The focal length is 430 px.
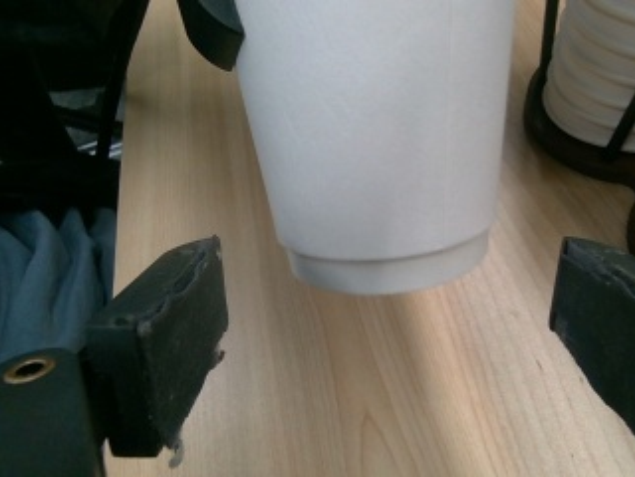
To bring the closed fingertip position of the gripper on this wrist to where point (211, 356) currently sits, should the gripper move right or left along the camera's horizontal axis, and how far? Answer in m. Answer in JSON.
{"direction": "left", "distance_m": 0.040}

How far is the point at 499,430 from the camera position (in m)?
0.17

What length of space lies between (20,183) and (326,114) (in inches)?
10.98

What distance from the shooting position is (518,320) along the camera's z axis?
19.5cm

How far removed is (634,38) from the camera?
0.17 metres

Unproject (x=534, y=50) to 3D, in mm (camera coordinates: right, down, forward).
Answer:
(147, -127, 278)

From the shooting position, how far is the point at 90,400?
62mm

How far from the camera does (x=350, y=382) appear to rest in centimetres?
20.1

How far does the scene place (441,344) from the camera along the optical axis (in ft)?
0.65

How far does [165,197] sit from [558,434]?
0.26 meters

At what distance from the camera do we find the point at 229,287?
0.24 m

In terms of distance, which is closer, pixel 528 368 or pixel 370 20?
pixel 370 20

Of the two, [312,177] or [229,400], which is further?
[229,400]

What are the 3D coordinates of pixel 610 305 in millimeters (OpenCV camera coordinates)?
(53, 12, 73)

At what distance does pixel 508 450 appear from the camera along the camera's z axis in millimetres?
171

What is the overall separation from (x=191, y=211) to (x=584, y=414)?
23.7 cm

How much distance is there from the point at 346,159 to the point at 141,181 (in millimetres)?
248

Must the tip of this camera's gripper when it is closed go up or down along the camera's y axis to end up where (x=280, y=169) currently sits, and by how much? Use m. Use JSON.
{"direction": "up", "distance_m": 0.022}

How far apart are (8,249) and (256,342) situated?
0.560 feet

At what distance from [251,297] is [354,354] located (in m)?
0.07

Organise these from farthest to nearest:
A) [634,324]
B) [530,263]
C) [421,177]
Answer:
[530,263]
[421,177]
[634,324]

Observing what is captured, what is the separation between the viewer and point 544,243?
0.690 feet

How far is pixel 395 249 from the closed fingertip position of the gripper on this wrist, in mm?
13

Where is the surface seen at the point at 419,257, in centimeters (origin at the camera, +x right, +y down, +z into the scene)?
(2.4, 0.4, 10.0)

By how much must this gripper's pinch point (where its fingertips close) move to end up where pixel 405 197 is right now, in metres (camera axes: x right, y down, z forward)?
(0.001, -0.015, -0.017)

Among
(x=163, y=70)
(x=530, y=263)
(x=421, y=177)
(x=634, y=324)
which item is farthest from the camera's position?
(x=163, y=70)
